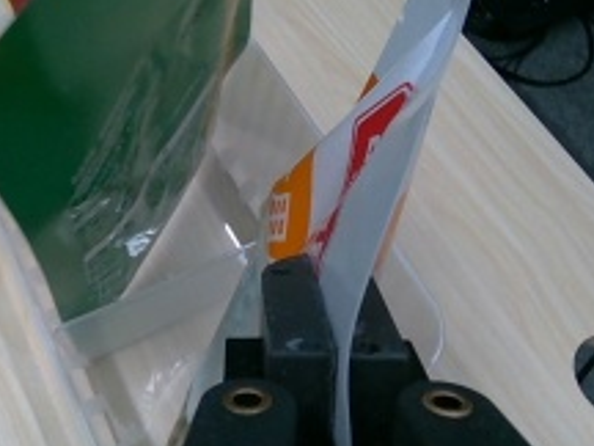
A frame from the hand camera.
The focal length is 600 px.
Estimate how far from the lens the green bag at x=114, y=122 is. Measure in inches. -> It's 6.1 in away.
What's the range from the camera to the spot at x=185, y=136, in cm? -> Roughly 23.0 cm.
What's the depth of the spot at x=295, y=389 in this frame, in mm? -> 77 mm.
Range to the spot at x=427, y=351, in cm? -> I'd estimate 24.4 cm.
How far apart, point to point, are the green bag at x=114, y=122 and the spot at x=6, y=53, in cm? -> That's roughly 5.6 cm.
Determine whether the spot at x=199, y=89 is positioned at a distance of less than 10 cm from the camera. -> nope
